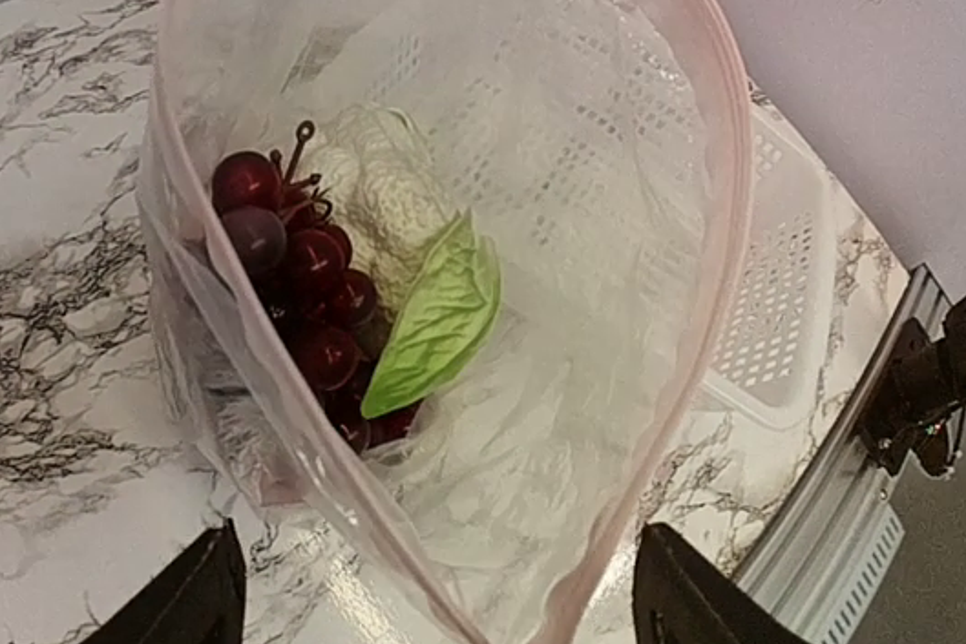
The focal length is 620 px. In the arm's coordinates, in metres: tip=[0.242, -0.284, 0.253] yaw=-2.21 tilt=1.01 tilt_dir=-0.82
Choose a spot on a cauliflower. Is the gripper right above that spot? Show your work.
Cauliflower: pixel (369, 155)
Spot straight below the gripper: (314, 573)
Offset right in the image ~ -0.005 m, after correcting for the viewing angle (in raw pixels, the point is right of the landing spot)
Offset up in the image ~ 0.137 m
Image right, in the arm's axes = (cos(yaw), sin(yaw)) = (cos(-2.21), sin(-2.21)) = (-0.597, -0.803)
Image up, in the arm's axes = (-sin(yaw), cos(yaw)) = (0.803, -0.597)
Move = offset right * image right + offset up * image up = -0.005 * (-0.597, -0.803) + 0.137 * (0.803, -0.597) = (0.113, -0.078) m
New position = tip + move = (0.242, -0.284) + (0.113, -0.078) = (0.355, -0.362) m
Distance to move = sqrt(0.113**2 + (-0.078)**2) = 0.137 m
Lined up (within 0.02 m)? 0.137 >= 0.02, so no
